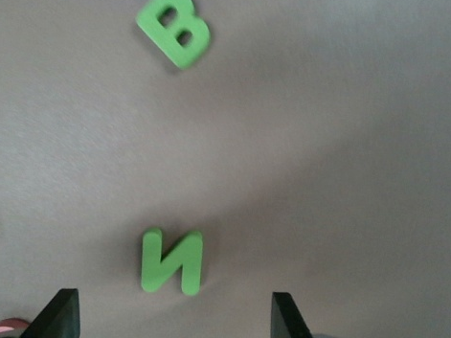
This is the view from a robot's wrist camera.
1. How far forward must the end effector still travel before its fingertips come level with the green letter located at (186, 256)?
2.2 centimetres
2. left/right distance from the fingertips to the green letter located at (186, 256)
right: 0.4 centimetres
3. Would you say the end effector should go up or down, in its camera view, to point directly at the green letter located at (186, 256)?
up
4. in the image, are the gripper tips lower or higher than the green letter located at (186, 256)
lower
